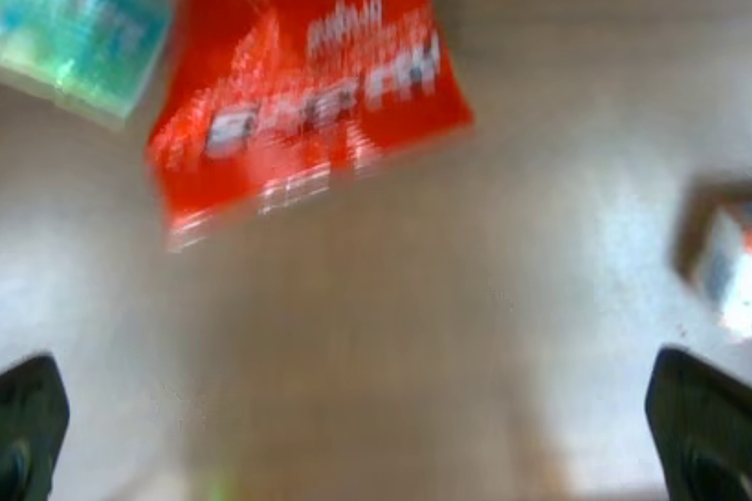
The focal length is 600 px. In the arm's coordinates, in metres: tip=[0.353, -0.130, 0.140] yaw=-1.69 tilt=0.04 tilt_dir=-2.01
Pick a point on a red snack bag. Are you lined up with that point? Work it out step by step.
Red snack bag: pixel (316, 83)
Where the gripper would land: (344, 126)
Gap right in the image: about -0.009 m
Gap up in the image: about 0.015 m
Image right, in the arm's axes = (cos(yaw), sin(yaw)) = (cos(-1.69), sin(-1.69)) = (-0.119, -0.993)
Image up, in the arm's axes = (-sin(yaw), cos(yaw)) = (0.993, -0.119)
Move = gap right * image right + gap up * image up = -0.009 * (-0.119, -0.993) + 0.015 * (0.993, -0.119) = (0.016, 0.007) m
Target = tip + move = (0.353, -0.130) + (0.016, 0.007) = (0.369, -0.123) m
Length of the move = sqrt(0.016^2 + 0.007^2) = 0.017 m
Lined up (within 0.02 m)? 0.017 < 0.02, so yes
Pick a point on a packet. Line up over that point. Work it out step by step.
Packet: pixel (76, 6)
Where the gripper would land: (344, 126)
Gap right in the image: about -0.082 m
Gap up in the image: about 0.037 m
Image right, in the arm's axes = (cos(yaw), sin(yaw)) = (cos(-1.69), sin(-1.69)) = (-0.119, -0.993)
Image up, in the arm's axes = (-sin(yaw), cos(yaw)) = (0.993, -0.119)
Move = gap right * image right + gap up * image up = -0.082 * (-0.119, -0.993) + 0.037 * (0.993, -0.119) = (0.046, 0.077) m
Target = tip + move = (0.353, -0.130) + (0.046, 0.077) = (0.399, -0.053) m
Length of the move = sqrt(0.046^2 + 0.077^2) = 0.090 m
Lined up already (within 0.02 m)? 0.090 >= 0.02, so no
